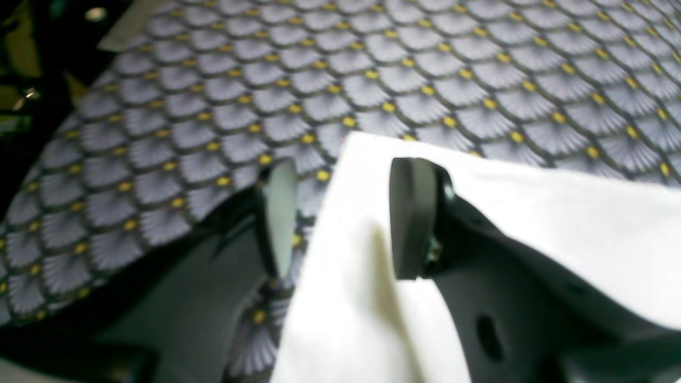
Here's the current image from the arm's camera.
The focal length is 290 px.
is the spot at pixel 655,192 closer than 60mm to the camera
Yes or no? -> No
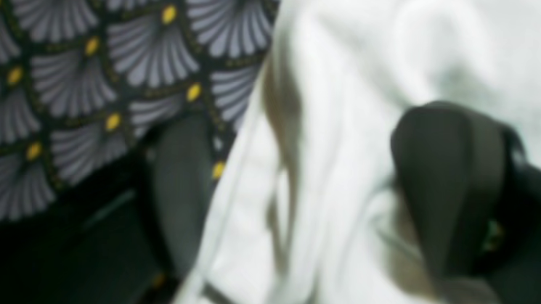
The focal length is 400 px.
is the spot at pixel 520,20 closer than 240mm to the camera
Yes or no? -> Yes
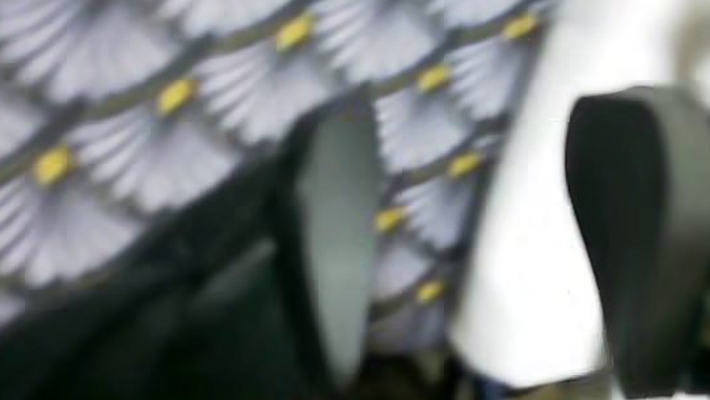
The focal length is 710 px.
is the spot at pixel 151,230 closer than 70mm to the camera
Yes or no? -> No
